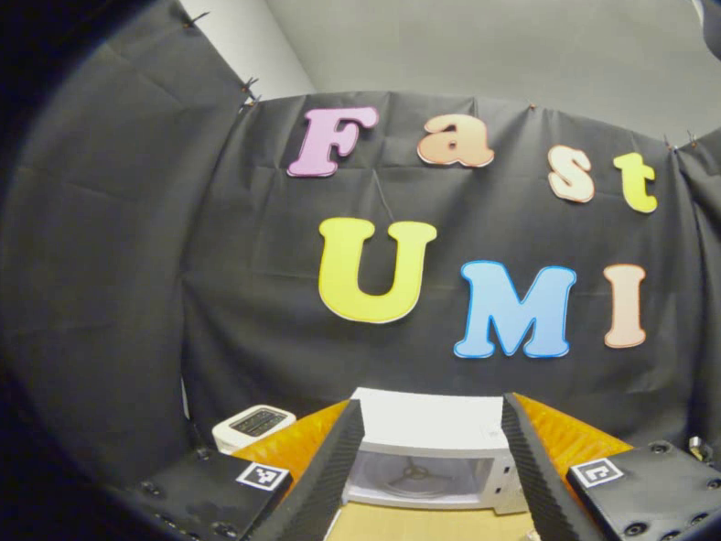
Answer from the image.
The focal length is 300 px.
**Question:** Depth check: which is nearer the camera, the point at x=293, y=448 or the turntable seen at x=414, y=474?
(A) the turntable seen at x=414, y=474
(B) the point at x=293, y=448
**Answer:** B

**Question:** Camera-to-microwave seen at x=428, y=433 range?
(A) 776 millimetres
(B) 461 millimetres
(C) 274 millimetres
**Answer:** B

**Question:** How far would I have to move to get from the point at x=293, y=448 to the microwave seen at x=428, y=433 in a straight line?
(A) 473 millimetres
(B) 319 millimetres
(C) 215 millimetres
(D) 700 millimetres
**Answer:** A

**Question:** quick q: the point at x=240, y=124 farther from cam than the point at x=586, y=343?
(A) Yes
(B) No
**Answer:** A

